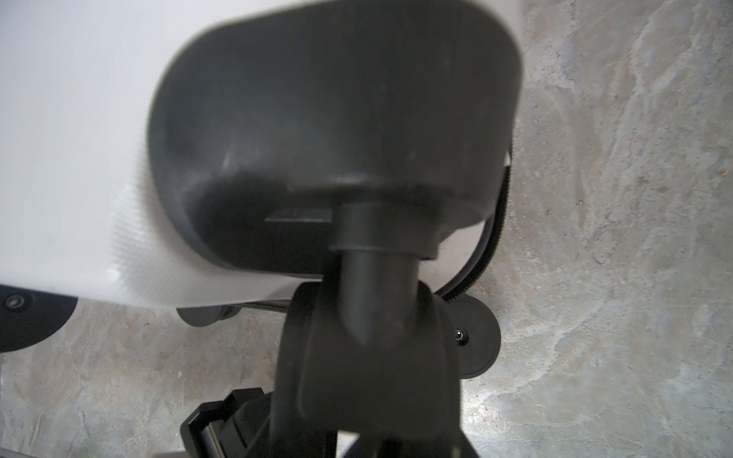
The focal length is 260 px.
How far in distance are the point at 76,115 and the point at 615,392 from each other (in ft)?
1.056

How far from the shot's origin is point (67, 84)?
2.44 inches

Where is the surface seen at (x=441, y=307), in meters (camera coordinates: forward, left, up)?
(0.066, -0.023, -0.015)

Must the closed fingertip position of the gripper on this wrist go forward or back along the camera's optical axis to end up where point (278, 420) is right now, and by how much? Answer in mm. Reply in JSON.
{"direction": "back", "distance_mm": 34}

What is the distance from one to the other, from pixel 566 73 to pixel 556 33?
3.6 cm

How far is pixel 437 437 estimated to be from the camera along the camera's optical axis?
5.9cm

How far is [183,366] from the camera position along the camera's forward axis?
327mm

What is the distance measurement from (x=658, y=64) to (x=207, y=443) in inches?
15.19

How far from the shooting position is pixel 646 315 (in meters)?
0.190

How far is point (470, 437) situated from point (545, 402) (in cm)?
19.3

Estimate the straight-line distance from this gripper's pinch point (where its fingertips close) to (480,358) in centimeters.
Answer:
15.2

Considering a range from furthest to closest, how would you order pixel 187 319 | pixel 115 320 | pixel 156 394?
pixel 115 320 > pixel 156 394 > pixel 187 319

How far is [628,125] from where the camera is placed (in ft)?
0.666

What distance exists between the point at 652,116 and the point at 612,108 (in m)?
0.026

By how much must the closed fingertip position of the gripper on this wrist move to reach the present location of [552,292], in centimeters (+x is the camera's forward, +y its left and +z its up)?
(11.5, -16.4, 1.6)

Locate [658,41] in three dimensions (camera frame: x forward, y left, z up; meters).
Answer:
(0.201, -0.237, 0.150)

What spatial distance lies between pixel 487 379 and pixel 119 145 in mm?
265

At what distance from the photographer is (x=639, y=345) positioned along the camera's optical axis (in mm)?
190

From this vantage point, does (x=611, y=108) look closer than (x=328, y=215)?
No

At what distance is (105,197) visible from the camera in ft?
0.201

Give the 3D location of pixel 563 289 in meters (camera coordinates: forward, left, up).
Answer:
(0.207, -0.171, -0.032)

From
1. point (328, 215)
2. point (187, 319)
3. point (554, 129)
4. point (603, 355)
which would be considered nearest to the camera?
point (328, 215)

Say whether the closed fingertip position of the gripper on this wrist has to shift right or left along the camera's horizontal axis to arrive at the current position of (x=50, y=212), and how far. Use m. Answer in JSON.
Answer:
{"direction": "left", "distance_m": 0.075}

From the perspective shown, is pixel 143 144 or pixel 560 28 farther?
pixel 560 28

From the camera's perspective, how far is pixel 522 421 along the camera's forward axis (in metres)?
0.208

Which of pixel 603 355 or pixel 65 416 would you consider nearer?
pixel 603 355

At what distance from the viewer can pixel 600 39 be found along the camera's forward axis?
0.214 m
